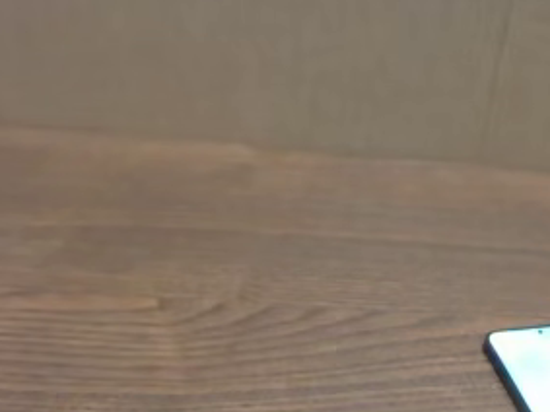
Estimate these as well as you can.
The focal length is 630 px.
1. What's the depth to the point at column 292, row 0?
57.7 cm
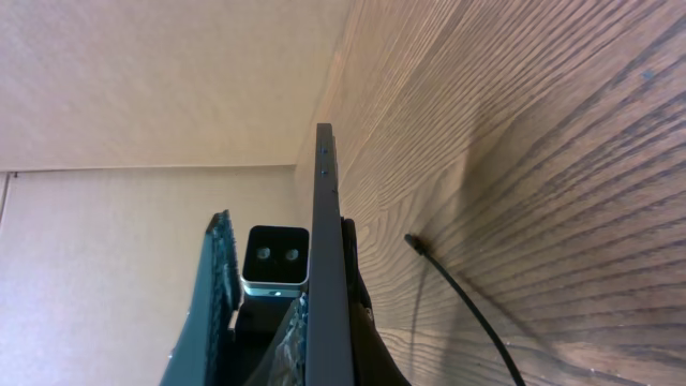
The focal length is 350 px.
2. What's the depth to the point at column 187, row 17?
41.4 cm
